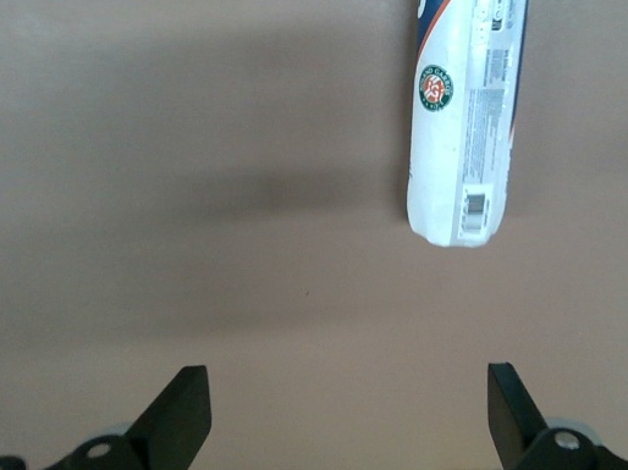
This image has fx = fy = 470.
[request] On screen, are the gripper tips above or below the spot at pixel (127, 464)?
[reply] In the 2D image, the gripper tips are above the spot at pixel (127, 464).
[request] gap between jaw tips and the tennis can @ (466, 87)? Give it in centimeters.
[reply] Something like 19.9 cm.
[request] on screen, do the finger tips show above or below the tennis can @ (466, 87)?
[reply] The finger tips appear below the tennis can @ (466, 87) in the camera image.
